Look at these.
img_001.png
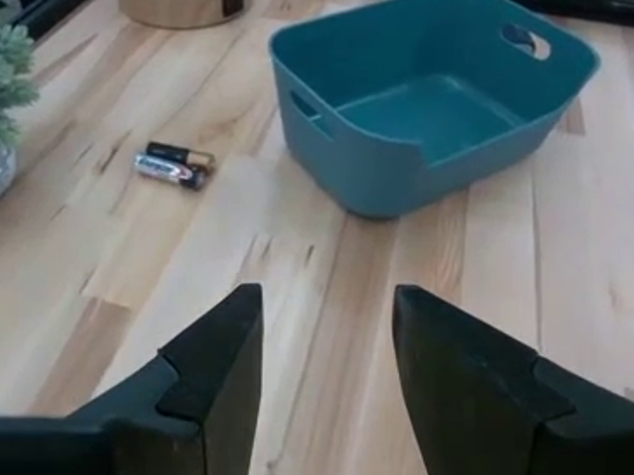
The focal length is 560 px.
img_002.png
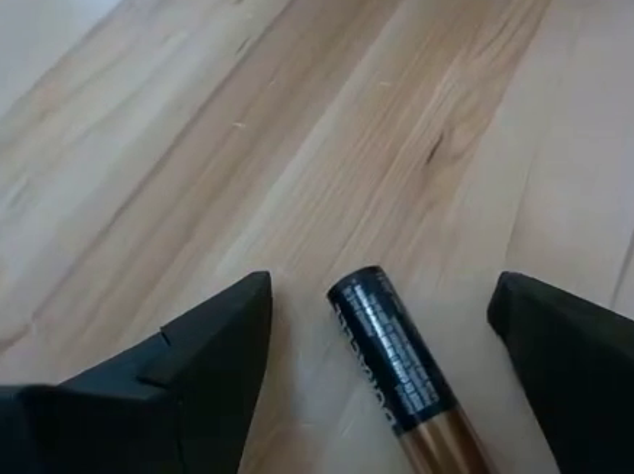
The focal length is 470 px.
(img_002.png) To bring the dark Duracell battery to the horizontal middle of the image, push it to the left.
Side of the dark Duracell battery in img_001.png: left.
